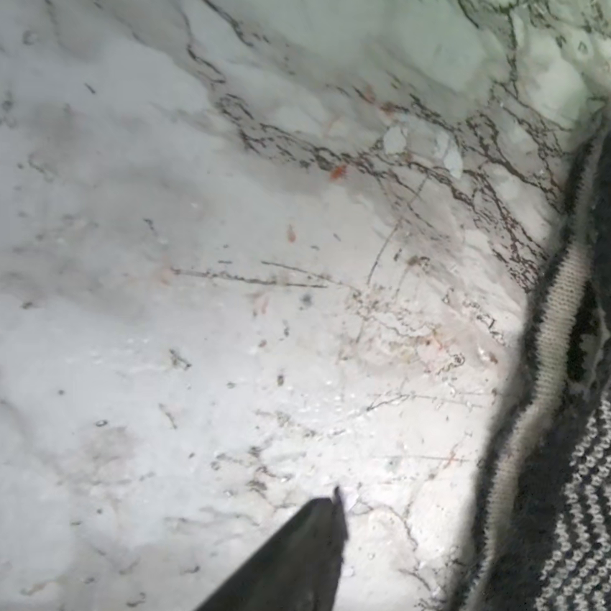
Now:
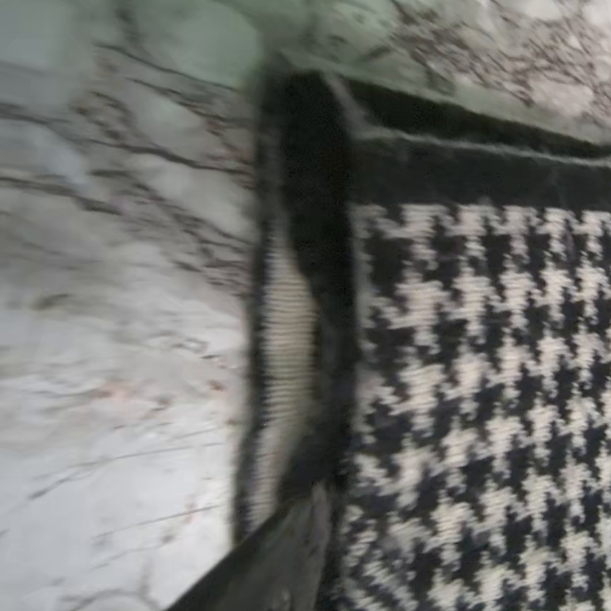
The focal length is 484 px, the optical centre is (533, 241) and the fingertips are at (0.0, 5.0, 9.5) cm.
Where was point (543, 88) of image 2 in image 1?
out of view
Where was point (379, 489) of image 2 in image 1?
[596, 484]
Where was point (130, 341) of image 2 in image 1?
[452, 305]
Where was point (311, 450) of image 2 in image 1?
[550, 435]
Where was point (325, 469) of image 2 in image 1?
[563, 458]
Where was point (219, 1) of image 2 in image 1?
[568, 62]
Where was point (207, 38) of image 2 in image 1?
[555, 87]
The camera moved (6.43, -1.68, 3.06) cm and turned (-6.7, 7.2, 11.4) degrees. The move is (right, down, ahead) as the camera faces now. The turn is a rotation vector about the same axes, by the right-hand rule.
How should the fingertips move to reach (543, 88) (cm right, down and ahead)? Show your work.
Same point in image 1: out of view, so can't triangulate
Depth by eye: about 19.7 cm
Right of the camera: about 0.4 cm
Down from the camera: about -5.9 cm
Offset = (right, down, depth) - fingertips = (0.4, -5.9, 19.7) - (0.0, 5.0, 9.5) = (0.4, -10.9, 10.2) cm
Is that point where the fingertips would close? no
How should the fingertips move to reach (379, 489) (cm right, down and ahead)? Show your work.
Same point in image 1: (596, 484)
Lens distortion: small
Corrected for the turn = (596, 484) rotated by (6.7, -7.2, -11.4) degrees = (572, 404)
Parallax in x = 572 - 379 = 193 px
Pixels from centre = 572 - 533 = 39 px
Depth = (focal length * move right - pixels from centre * move ahead) / parallax = (484 * 6.43 - 39 * 3.06) / 193 = (3112.12 - 119.34) / 193 = 2992.78 / 193 = 15.5 cm
Right of the camera: about -5.0 cm
Down from the camera: about 7.4 cm
Offset = (right, down, depth) - fingertips = (-5.0, 7.4, 15.5) - (0.0, 5.0, 9.5) = (-5.0, 2.4, 6.0) cm
Is that point where the fingertips would close? no
